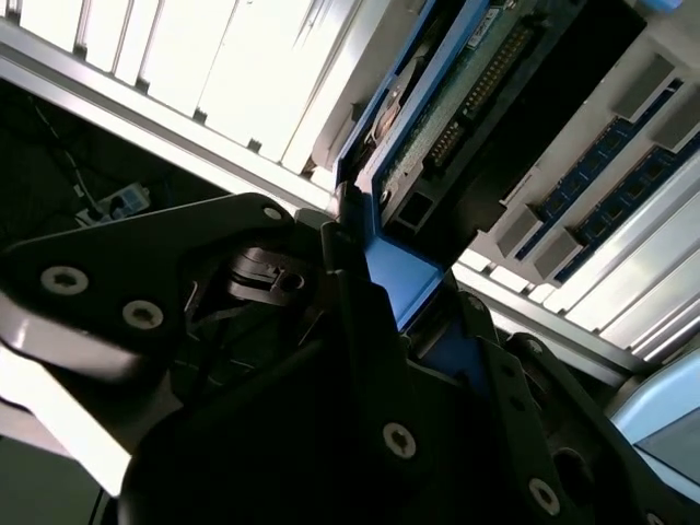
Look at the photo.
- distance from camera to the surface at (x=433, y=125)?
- Roughly 0.128 metres
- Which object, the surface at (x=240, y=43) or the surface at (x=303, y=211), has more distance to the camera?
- The surface at (x=240, y=43)
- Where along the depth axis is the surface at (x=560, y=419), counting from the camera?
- Roughly 0.102 metres
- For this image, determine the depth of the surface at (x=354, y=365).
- Roughly 0.074 metres
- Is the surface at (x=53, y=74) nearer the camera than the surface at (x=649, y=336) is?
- Yes
